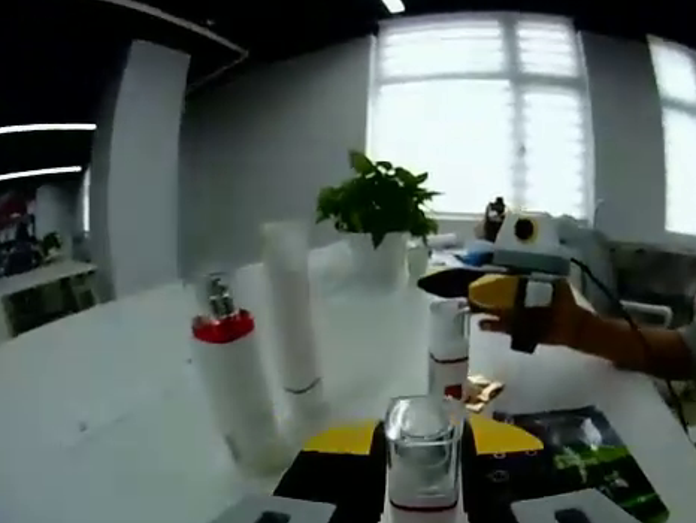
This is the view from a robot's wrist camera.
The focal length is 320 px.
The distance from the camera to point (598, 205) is 1.72m.
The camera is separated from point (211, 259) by 3.36m.
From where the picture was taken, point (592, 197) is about 1.73m away.
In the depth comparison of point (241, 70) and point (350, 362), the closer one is point (350, 362).
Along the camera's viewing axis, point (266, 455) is 0.21m out.
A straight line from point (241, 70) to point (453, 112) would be 2.37m long.
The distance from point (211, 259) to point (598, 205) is 3.72m.
